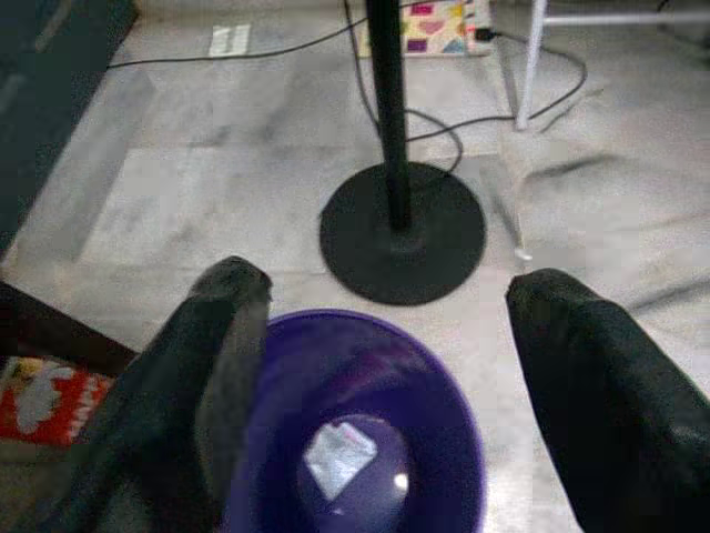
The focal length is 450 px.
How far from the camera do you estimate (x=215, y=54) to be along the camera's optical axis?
107.7cm

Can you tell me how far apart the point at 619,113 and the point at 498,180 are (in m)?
0.28

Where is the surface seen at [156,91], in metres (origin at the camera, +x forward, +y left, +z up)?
(1.042, 0.456, 0.397)

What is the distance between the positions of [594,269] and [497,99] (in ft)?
1.31

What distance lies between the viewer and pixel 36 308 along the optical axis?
0.39 meters

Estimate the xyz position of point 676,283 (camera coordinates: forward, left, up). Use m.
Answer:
(0.693, -0.497, -0.031)

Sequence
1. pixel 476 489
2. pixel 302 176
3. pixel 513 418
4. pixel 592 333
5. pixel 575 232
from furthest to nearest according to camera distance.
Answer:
pixel 302 176
pixel 575 232
pixel 513 418
pixel 476 489
pixel 592 333

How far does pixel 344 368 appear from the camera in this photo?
533 millimetres

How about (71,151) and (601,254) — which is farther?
(71,151)

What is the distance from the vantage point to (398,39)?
48.1 centimetres

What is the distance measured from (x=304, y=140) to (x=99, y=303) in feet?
1.62

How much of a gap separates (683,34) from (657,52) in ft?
0.24

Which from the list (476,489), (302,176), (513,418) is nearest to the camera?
(476,489)

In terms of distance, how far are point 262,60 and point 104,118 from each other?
38.1cm

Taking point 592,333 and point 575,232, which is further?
point 575,232

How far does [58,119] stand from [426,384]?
3.222 feet

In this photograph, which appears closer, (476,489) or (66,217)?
(476,489)

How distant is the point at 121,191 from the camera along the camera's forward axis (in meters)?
0.92

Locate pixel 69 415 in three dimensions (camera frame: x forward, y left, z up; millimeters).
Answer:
(617, 389, -208)

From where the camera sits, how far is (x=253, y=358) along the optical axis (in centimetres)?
8.7

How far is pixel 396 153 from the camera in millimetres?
623

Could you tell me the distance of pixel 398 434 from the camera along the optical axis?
2.073 ft

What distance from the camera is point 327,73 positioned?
998 millimetres
